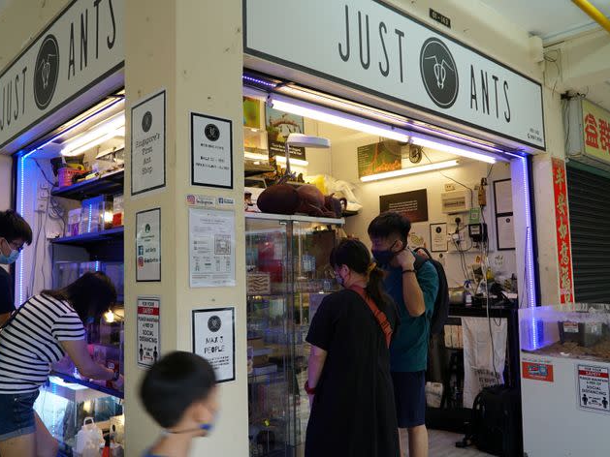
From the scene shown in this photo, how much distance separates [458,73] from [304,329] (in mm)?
2198

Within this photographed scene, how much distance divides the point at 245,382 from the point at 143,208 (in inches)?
35.2

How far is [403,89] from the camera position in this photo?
347 centimetres

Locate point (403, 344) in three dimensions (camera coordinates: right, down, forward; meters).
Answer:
(0.58, 0.69, 3.16)

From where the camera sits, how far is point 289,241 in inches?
138

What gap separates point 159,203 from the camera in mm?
2217

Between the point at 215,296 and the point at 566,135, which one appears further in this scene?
the point at 566,135

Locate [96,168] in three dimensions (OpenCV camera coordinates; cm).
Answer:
(-165, -47, 413)

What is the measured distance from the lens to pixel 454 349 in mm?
5235

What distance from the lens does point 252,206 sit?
161 inches

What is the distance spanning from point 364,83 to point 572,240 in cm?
343

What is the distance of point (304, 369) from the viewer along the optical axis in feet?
11.6

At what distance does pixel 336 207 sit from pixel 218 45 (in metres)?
1.78

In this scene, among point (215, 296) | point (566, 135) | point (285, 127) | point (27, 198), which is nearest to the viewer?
point (215, 296)

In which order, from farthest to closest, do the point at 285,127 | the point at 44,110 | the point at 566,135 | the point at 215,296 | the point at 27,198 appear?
1. the point at 285,127
2. the point at 566,135
3. the point at 27,198
4. the point at 44,110
5. the point at 215,296

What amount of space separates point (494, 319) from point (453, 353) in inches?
22.3

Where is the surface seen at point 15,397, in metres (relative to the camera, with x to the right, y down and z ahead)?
(-1.41, 0.83, 2.53)

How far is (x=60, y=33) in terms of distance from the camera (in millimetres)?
3326

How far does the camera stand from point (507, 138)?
176 inches

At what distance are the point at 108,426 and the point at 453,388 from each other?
322cm

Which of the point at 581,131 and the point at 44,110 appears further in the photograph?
the point at 581,131

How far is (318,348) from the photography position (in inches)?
99.3

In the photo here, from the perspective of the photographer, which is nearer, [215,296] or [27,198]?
[215,296]
